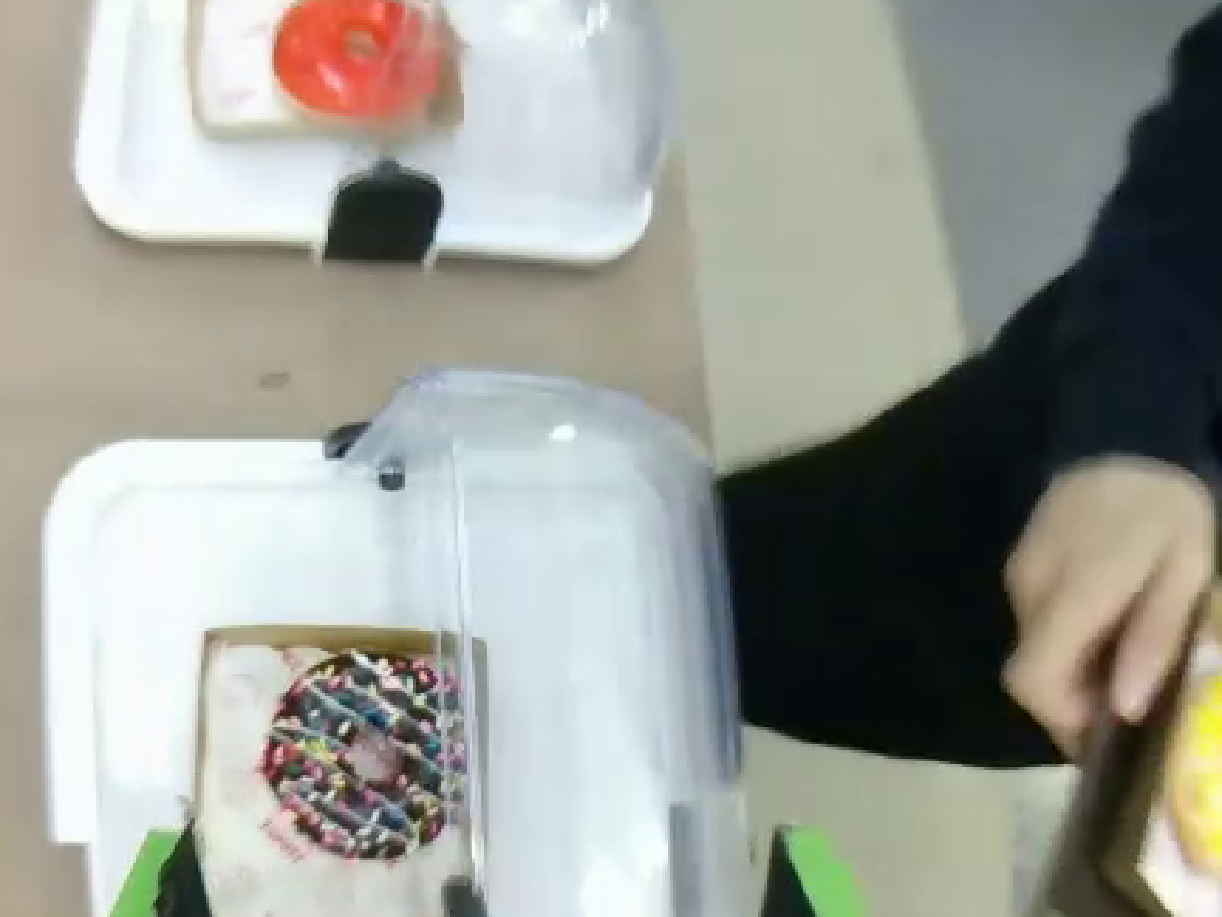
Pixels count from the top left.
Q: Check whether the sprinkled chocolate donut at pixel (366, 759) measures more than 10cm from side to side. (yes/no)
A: no
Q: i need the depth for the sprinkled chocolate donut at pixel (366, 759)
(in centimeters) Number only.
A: 44.0
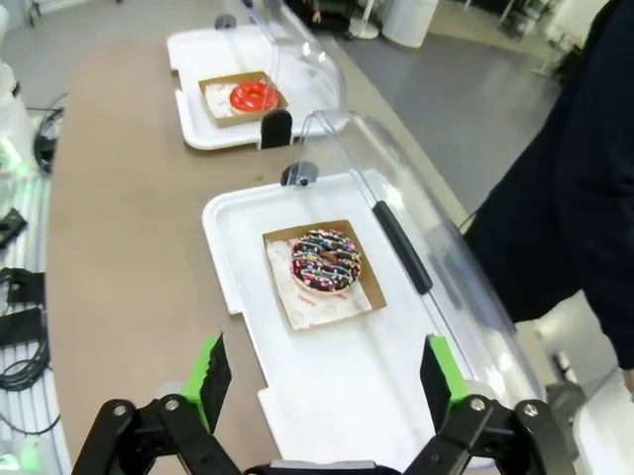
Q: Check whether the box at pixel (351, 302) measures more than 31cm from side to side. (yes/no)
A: no
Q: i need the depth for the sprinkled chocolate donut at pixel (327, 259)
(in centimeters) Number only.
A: 47.7
